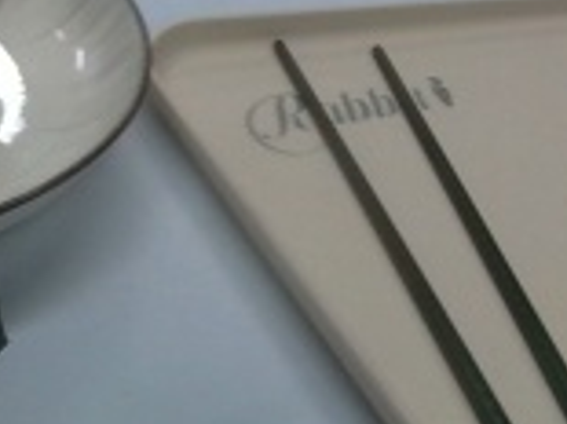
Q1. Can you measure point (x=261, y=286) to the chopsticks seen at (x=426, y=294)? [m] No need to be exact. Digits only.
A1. 0.05

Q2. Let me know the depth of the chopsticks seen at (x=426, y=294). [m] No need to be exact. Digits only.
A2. 0.23

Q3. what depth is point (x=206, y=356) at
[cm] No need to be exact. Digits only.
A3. 20

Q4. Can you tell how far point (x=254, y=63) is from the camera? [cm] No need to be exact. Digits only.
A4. 29

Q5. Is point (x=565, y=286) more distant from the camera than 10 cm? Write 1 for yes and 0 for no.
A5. 1

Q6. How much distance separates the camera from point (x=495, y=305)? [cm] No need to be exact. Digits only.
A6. 24

